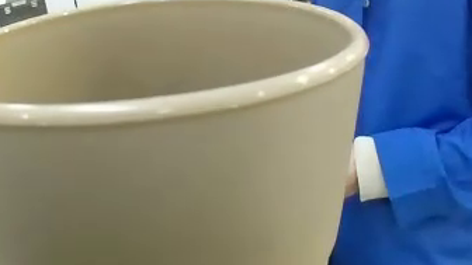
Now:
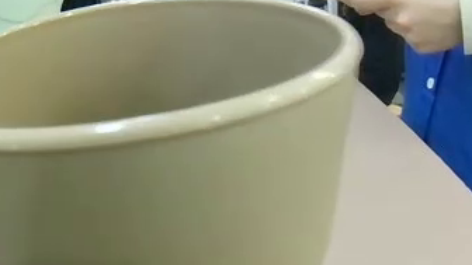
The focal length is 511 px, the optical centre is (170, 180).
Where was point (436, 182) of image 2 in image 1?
out of view
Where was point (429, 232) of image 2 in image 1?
out of view
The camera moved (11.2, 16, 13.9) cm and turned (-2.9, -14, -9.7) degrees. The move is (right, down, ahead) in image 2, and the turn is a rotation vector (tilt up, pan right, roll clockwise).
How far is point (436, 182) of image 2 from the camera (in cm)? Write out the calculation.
Match in image 1: out of view, so can't triangulate
Estimated depth ≈ 31.5 cm
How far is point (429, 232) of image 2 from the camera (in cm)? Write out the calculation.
Match in image 1: out of view, so can't triangulate
Estimated depth ≈ 27.2 cm
